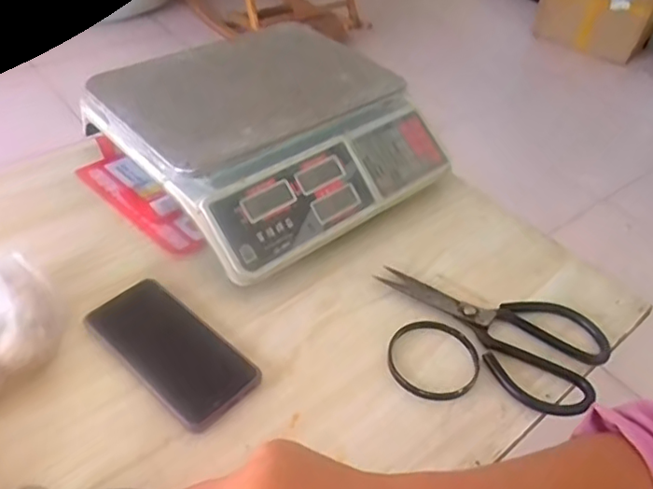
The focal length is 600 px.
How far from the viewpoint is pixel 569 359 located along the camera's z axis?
55.4 centimetres

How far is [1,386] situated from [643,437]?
1.539 ft

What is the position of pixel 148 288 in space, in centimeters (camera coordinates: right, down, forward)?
(-17.1, 4.3, 57.3)

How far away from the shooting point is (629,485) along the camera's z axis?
0.310 m

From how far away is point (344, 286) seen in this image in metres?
0.609

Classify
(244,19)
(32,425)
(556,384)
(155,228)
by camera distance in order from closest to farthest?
(32,425) < (556,384) < (155,228) < (244,19)

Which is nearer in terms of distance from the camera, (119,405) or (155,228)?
(119,405)

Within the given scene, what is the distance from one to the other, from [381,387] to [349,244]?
7.53 inches

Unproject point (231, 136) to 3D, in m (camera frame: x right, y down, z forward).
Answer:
(-0.098, -0.111, 0.616)

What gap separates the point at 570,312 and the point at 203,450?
36.9 centimetres

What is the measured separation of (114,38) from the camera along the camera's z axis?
2.556 meters

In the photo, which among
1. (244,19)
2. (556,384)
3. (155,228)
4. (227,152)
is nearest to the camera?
(556,384)

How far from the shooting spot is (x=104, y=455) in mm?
471

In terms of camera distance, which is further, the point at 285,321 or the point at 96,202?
the point at 96,202

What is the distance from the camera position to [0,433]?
0.473 metres

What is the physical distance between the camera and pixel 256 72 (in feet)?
2.371

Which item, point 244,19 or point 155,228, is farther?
point 244,19

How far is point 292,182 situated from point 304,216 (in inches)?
1.51

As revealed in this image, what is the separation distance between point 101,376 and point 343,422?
0.705 feet

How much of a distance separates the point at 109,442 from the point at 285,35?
54.8 cm

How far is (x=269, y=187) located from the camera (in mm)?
611

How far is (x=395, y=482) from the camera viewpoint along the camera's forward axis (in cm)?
27.9

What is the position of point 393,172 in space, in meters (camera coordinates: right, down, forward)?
(0.077, -0.084, 0.694)
